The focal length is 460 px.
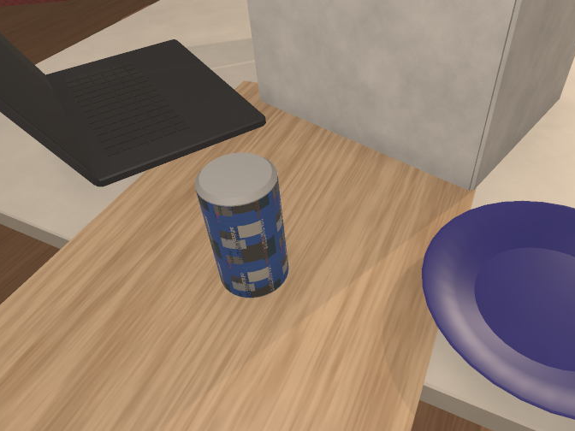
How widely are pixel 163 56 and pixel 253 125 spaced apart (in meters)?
0.29

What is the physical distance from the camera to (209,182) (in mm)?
363

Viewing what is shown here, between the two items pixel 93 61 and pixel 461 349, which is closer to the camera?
pixel 461 349

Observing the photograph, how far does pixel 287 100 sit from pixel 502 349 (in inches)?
16.96

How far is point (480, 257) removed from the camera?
17.09 inches

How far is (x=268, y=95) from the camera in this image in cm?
67.6

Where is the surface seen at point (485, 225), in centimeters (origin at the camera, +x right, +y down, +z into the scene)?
(19.7, 1.0, 45.2)

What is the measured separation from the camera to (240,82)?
29.34 inches

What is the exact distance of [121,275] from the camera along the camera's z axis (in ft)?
1.52

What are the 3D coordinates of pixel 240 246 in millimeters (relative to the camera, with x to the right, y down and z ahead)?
(-38, 25, 378)

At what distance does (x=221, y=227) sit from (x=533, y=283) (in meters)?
0.28

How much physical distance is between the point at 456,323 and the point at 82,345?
0.32m

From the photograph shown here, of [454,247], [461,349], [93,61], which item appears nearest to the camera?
[461,349]

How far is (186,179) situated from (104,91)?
266mm

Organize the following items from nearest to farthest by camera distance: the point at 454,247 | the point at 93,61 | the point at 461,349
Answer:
the point at 461,349
the point at 454,247
the point at 93,61

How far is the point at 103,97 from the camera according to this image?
714 millimetres

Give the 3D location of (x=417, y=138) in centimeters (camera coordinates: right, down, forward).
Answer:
(14.9, -8.8, 52.6)

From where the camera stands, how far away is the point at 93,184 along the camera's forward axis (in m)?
0.56

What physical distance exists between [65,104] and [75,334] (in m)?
0.42

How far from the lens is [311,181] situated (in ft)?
1.80

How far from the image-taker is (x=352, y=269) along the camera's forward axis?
445 mm

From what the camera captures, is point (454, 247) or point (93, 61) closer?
point (454, 247)
